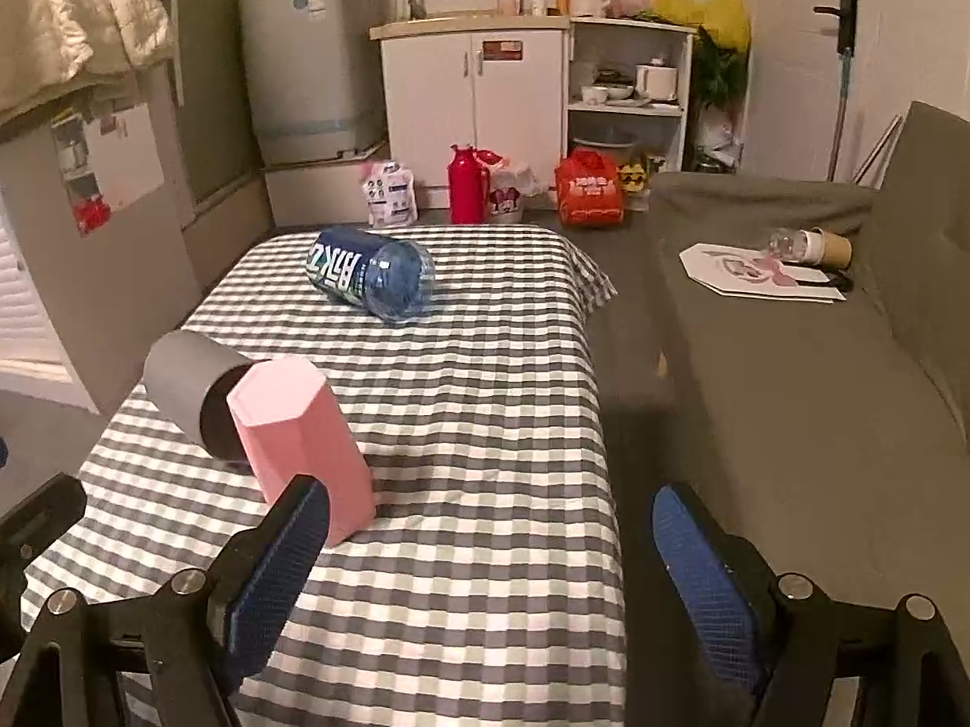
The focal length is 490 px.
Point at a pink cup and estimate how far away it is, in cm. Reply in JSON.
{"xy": [293, 428], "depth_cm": 21.1}
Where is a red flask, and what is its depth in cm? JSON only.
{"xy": [469, 178], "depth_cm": 155.9}
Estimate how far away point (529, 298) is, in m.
0.454
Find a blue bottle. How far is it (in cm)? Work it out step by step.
Position in the image: (381, 275)
Opposite edges: (359, 306), (382, 236)
Size in the image = √((382 − 359)² + (306 − 236)²) = 74 px
Real size ≈ 6.3 cm
Distance = focal length × real size / size in the image = 490 × 6.3 / 74 = 41.7 cm
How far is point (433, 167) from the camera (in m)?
1.912
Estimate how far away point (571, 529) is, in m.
0.260
